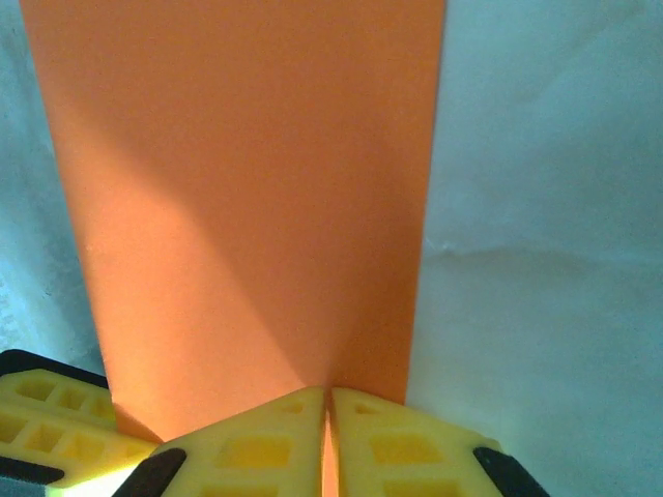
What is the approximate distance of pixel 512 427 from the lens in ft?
0.224

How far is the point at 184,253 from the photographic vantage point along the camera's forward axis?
10.5cm

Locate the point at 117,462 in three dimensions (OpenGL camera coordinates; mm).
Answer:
(-69, -67, -129)

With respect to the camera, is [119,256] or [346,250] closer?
[346,250]

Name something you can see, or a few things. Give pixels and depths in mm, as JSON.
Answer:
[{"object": "sheet", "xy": [250, 186], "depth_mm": 85}]

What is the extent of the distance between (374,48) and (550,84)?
0.085ft

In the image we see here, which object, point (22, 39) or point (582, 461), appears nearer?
point (582, 461)

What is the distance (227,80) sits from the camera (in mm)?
79

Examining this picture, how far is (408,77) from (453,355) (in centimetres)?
4.6

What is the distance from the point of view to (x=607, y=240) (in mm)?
52

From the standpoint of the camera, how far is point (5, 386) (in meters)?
0.134

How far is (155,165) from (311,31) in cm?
5.5

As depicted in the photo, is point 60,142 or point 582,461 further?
point 60,142

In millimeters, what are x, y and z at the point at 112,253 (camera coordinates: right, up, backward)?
(-67, 0, -124)

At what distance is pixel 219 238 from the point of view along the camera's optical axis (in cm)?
9.6

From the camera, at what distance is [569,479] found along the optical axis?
0.215ft

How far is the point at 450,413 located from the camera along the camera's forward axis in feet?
0.246

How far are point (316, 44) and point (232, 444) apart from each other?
0.068m
